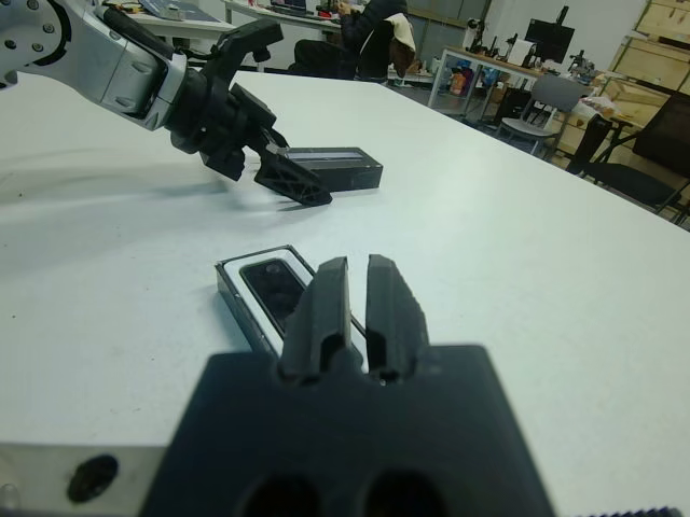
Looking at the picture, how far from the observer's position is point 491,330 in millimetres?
218

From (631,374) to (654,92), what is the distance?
3578 mm

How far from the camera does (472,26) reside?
436.6cm

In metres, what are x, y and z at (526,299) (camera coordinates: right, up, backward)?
(0.135, -0.018, -0.252)

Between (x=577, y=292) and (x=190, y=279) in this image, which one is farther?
(x=577, y=292)

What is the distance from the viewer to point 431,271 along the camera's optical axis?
0.257 metres

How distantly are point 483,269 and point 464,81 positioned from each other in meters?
5.808

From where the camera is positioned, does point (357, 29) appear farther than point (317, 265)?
Yes

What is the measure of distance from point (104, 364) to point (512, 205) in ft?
1.382

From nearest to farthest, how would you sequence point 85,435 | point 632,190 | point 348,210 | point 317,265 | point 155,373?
point 85,435 → point 155,373 → point 317,265 → point 348,210 → point 632,190

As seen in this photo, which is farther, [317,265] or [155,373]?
[317,265]

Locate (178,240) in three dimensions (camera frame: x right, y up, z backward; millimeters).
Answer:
(-127, 26, -229)

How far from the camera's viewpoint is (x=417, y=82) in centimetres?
517.0

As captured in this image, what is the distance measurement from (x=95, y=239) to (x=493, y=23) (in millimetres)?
6041

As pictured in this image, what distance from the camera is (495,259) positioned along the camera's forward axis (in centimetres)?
29.1

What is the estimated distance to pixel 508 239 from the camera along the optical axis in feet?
1.069

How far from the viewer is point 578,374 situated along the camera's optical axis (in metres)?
0.201

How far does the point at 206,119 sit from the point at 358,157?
156 mm

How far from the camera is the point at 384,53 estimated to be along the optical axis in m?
2.266

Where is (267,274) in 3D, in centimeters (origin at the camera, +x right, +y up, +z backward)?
(-5.1, 0.1, -18.6)

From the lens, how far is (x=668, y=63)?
2.385 m

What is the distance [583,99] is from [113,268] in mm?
3576

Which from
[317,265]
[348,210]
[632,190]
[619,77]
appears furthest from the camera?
[619,77]
